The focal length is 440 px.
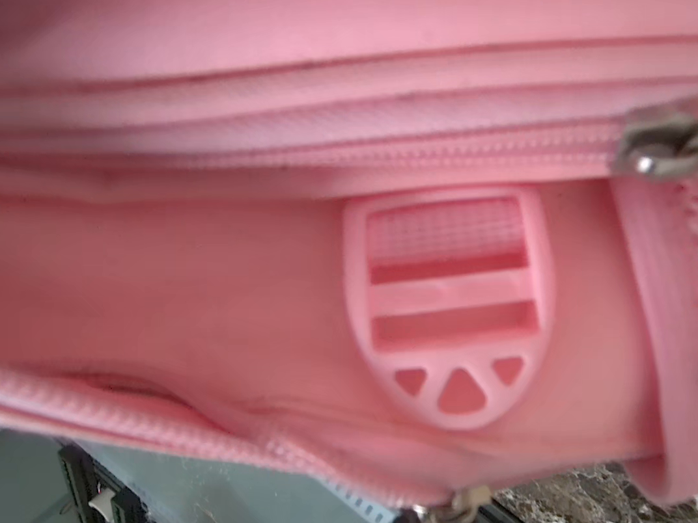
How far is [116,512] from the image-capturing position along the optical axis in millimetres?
740

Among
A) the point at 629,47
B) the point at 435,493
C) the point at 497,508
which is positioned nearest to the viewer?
the point at 629,47

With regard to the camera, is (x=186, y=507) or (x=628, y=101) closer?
(x=628, y=101)

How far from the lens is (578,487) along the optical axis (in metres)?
0.245

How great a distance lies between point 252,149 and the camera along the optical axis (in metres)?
0.070

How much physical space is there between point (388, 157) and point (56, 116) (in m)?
0.046

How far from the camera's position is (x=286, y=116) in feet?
0.214

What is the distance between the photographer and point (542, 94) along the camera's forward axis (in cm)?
5.7

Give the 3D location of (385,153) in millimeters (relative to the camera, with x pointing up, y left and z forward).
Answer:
(15, -6, 66)

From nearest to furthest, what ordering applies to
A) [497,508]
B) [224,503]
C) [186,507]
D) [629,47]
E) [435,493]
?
[629,47] → [435,493] → [497,508] → [224,503] → [186,507]

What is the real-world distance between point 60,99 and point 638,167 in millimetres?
81

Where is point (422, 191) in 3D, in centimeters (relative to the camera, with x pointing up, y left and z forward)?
(1.0, -1.2, 7.0)

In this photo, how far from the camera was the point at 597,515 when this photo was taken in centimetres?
24.5

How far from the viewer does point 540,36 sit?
0.055 m

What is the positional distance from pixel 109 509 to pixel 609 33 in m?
0.941

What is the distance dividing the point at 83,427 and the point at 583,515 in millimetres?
291

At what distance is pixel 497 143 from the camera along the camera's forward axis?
0.061 meters

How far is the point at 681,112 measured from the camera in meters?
0.054

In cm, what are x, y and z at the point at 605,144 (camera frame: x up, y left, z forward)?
(1.6, -3.7, 5.8)

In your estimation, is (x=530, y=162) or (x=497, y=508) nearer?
(x=530, y=162)

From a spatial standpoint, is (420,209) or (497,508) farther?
(497,508)
